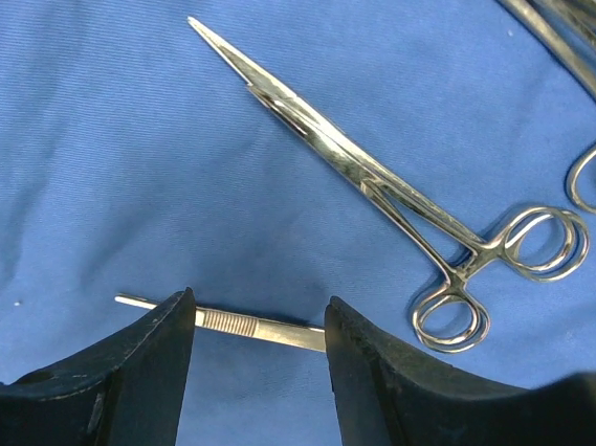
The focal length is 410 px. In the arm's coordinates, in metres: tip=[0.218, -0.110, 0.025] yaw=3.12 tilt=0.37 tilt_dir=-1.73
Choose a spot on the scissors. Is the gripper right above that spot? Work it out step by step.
Scissors: pixel (373, 178)
Going straight down, the gripper lands at: (256, 293)
Error right in the image ≈ 0.038 m
Error up in the image ≈ 0.046 m
Image right, in the arm's axes = (cos(yaw), sin(yaw)) = (cos(3.12), sin(3.12)) = (-1.000, 0.022)
Image up, in the arm's axes = (-sin(yaw), cos(yaw)) = (-0.022, -1.000)
Move = error right × image right + error up × image up = 0.038 × (-1.000, 0.022) + 0.046 × (-0.022, -1.000) = (-0.039, -0.045) m
Goal = tip + move = (0.218, -0.110) + (-0.039, -0.045) = (0.179, -0.155) m
Length of the move = √((-0.039)² + (-0.045)²) = 0.060 m
Lined up (within 0.02 m)? 0.060 ≥ 0.02, so no
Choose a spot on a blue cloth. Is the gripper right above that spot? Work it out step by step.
Blue cloth: pixel (110, 162)
Going straight down, the gripper lands at: (256, 293)
Error right in the image ≈ -0.045 m
Error up in the image ≈ 0.052 m
Image right, in the arm's axes = (cos(yaw), sin(yaw)) = (cos(3.12), sin(3.12)) = (-1.000, 0.022)
Image up, in the arm's axes = (-sin(yaw), cos(yaw)) = (-0.022, -1.000)
Move = error right × image right + error up × image up = -0.045 × (-1.000, 0.022) + 0.052 × (-0.022, -1.000) = (0.044, -0.053) m
Goal = tip + move = (0.218, -0.110) + (0.044, -0.053) = (0.262, -0.163) m
Length of the move = √(0.044² + (-0.053)²) = 0.069 m
Lined up (within 0.02 m)? 0.069 ≥ 0.02, so no
